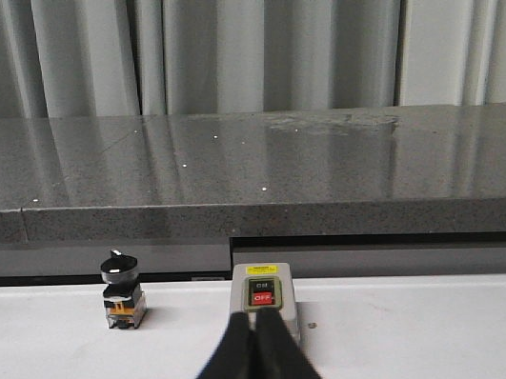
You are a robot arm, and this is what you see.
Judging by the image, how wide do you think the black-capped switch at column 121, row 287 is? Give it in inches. The true width of the black-capped switch at column 121, row 287 is 1.3 in.
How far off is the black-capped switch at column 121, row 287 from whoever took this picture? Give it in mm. The black-capped switch at column 121, row 287 is at a depth of 445 mm.
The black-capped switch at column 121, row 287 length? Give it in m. Measured along its longest side, the black-capped switch at column 121, row 287 is about 0.075 m.
